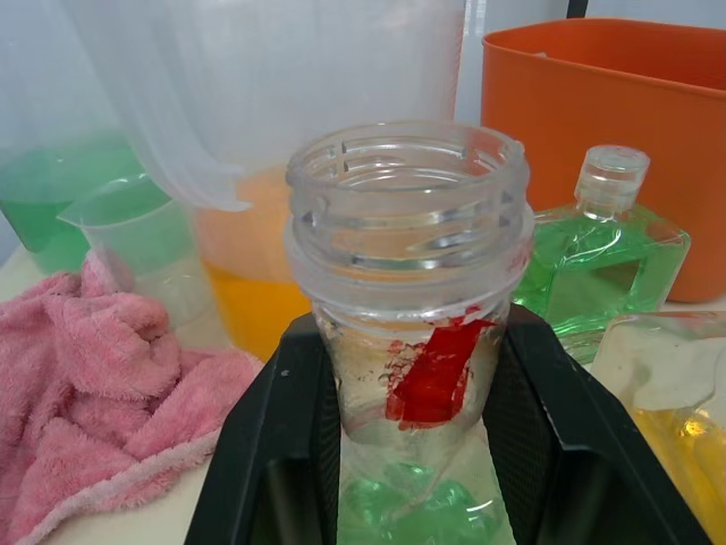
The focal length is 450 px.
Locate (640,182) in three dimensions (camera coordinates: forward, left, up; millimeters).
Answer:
(229, -145, 45)

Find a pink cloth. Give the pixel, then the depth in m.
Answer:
[102,376], 0.235 m

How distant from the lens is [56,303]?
25.7 centimetres

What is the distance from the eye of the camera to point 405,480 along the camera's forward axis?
90 mm

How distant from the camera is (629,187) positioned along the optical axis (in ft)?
0.745

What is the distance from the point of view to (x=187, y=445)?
21.9cm

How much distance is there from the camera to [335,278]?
64 mm

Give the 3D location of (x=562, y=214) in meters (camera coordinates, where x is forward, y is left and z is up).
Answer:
(0.248, -0.112, 0.030)

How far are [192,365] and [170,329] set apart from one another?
2.6 cm

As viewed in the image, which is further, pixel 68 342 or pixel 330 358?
pixel 68 342

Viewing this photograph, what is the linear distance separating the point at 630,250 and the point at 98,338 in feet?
0.947

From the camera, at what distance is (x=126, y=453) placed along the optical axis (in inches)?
8.70

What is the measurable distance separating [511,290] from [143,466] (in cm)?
21.2

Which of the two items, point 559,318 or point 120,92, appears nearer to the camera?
point 120,92

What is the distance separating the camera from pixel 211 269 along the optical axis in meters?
0.259

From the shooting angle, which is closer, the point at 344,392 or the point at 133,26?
the point at 344,392

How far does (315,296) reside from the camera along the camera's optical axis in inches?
2.64
